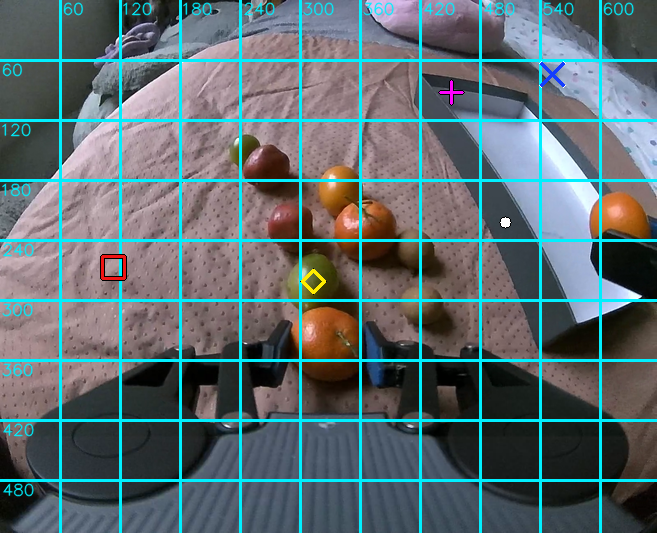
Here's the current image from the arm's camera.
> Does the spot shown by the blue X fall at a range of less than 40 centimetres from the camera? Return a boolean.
false
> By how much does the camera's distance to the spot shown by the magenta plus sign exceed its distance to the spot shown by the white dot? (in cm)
about 11.8 centimetres
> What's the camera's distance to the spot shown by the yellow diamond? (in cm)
about 17.2 centimetres
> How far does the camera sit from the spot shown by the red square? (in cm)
about 17.6 centimetres
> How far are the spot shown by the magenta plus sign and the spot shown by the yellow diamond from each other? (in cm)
about 31.2 centimetres
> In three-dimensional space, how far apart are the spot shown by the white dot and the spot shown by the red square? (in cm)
about 28.8 centimetres
